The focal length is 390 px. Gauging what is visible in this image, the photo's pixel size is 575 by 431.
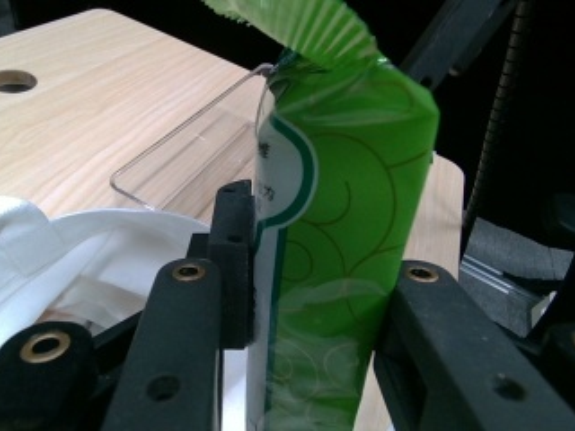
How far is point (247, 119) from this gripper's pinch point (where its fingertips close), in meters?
0.395

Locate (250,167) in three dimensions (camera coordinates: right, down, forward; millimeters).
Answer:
(-41, -52, 422)

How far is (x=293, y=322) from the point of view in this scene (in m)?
0.077

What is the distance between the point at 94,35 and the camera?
0.520 m

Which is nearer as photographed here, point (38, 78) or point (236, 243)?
point (236, 243)

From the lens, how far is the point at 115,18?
572mm

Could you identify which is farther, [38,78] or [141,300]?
[38,78]

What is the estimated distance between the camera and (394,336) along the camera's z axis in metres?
0.077

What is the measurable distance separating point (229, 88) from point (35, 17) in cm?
148.7

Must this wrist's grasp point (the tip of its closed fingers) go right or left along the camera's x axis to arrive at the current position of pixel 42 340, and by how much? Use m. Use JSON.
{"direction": "left", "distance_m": 0.039}

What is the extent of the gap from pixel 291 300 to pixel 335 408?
0.031 meters

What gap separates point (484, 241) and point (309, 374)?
153.3cm

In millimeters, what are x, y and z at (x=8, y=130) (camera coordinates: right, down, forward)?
(-269, -82, 353)

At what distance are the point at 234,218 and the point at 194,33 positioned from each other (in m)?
1.277

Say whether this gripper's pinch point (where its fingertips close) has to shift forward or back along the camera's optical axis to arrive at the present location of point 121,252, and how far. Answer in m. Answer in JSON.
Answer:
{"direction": "forward", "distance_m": 0.104}

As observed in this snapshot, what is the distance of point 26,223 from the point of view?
0.172 m

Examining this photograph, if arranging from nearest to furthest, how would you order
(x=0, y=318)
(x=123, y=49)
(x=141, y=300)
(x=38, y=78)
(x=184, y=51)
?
1. (x=0, y=318)
2. (x=141, y=300)
3. (x=38, y=78)
4. (x=123, y=49)
5. (x=184, y=51)

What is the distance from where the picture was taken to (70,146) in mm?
363

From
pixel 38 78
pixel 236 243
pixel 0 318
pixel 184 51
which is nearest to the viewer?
pixel 236 243

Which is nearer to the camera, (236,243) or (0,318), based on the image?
(236,243)

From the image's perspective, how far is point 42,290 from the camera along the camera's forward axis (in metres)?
0.197

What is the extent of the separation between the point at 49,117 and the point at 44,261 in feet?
0.844

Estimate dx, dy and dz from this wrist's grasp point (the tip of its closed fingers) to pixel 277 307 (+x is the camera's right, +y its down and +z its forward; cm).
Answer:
(-0.3, 1.6, -3.6)

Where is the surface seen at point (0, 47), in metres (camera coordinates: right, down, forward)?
(-0.345, -0.202, 0.439)

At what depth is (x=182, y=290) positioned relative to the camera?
0.070 m

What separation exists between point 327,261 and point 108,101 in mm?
438

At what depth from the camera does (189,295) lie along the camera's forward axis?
2.69 inches
